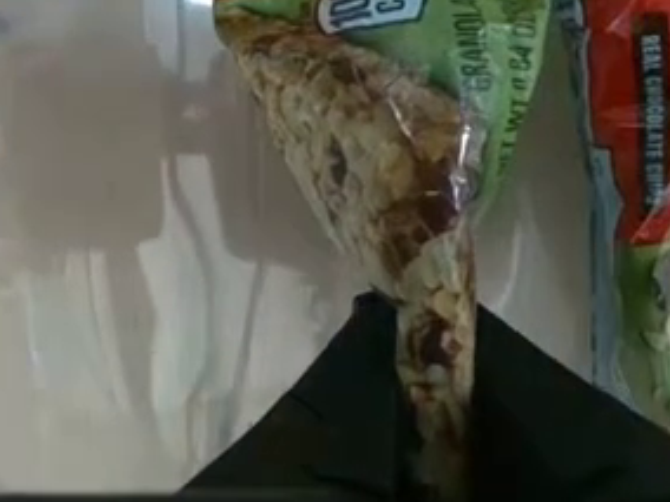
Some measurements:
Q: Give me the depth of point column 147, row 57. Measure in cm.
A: 11.1
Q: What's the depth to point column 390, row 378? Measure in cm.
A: 8.0
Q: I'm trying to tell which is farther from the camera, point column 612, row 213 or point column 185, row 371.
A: point column 185, row 371
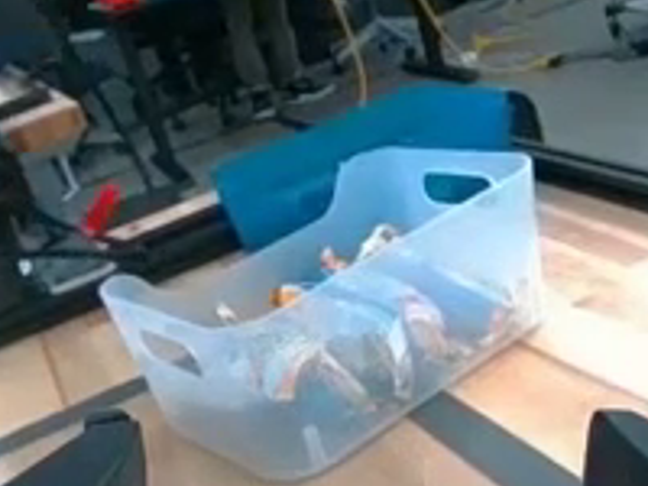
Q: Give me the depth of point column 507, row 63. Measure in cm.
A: 476.9
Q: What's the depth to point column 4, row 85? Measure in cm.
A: 197.9
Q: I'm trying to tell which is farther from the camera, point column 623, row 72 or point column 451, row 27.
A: point column 451, row 27
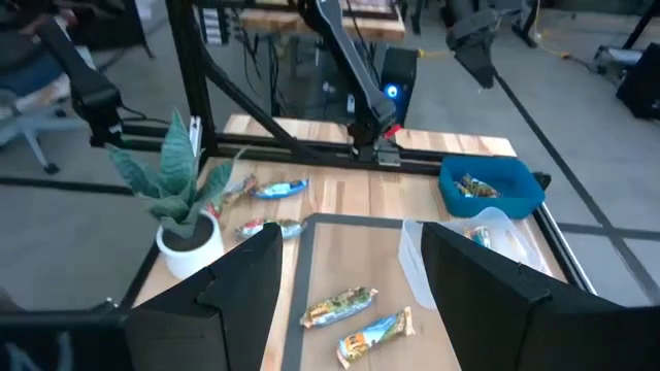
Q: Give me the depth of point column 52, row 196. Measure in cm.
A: 174.2
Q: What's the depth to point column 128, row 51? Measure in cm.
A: 315.2
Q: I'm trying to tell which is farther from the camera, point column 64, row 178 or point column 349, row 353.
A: point column 64, row 178
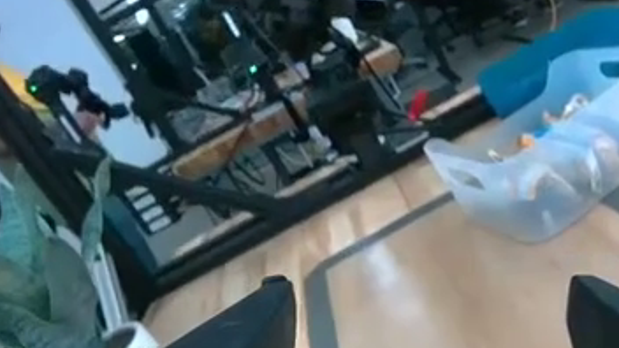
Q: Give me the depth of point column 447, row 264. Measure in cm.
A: 48.8
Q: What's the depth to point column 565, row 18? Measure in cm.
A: 421.0
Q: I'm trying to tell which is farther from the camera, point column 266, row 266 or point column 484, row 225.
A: point column 266, row 266
